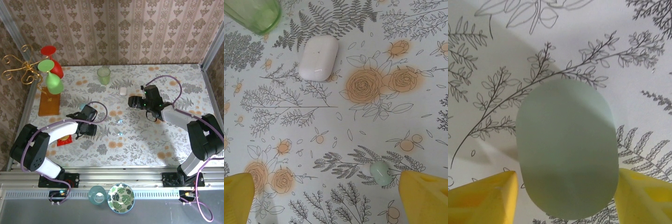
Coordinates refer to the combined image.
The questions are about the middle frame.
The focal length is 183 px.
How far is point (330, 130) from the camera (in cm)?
20.4
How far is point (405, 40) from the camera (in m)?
0.201
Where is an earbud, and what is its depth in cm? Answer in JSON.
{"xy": [380, 172], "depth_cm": 16.4}
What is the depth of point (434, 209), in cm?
6.6
